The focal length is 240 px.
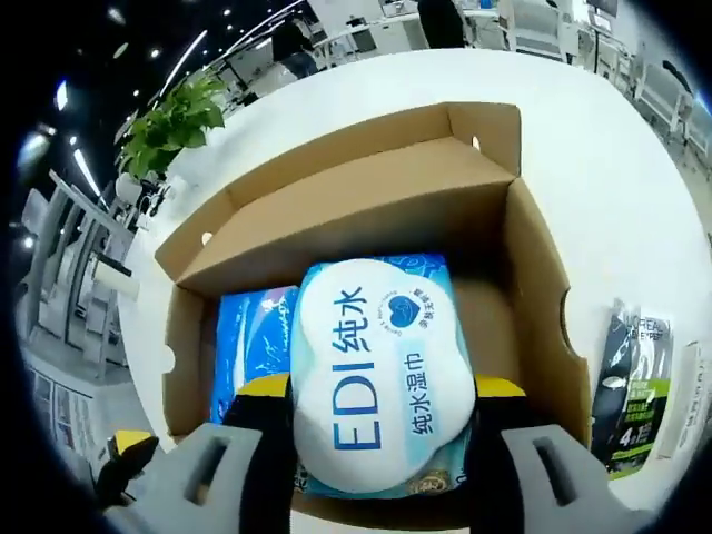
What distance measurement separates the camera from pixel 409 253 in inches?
5.66

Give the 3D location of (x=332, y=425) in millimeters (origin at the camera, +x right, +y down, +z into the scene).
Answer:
(-17, 60, 76)

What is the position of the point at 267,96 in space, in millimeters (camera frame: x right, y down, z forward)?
(-489, -805, 759)

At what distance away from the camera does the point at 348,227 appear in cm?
13.0

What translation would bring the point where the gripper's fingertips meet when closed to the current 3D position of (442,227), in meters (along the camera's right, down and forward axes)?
(0.028, -0.081, 0.002)

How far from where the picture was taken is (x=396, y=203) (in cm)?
11.8

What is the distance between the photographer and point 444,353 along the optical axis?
0.293ft

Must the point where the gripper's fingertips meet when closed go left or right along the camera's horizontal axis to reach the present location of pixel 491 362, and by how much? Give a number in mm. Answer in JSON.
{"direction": "right", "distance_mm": 69}

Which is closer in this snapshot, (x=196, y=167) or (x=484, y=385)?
(x=484, y=385)

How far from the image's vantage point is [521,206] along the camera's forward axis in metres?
0.096

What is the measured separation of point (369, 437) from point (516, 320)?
115 mm

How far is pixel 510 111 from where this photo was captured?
9.0cm

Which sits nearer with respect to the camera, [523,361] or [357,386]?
[357,386]

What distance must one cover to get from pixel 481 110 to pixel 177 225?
0.702 meters

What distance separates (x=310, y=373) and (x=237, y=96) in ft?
21.252

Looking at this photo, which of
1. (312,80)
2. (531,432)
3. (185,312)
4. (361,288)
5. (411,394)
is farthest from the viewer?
(312,80)

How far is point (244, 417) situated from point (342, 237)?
10.7cm

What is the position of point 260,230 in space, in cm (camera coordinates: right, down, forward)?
(-8.6, -3.1, 16.0)

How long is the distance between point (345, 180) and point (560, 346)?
0.597ft

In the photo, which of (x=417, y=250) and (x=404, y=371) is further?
(x=417, y=250)

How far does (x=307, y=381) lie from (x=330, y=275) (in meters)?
0.053

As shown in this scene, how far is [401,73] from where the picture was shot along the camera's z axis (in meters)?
0.392

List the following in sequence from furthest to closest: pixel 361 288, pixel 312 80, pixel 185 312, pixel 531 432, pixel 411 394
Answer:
pixel 312 80 > pixel 185 312 > pixel 361 288 > pixel 411 394 > pixel 531 432

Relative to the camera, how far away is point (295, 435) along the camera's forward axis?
0.241ft

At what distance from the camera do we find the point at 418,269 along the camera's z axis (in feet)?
0.409

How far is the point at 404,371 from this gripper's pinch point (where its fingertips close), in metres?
0.045

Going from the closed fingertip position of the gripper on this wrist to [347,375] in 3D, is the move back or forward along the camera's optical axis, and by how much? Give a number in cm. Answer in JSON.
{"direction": "back", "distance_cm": 4.0}
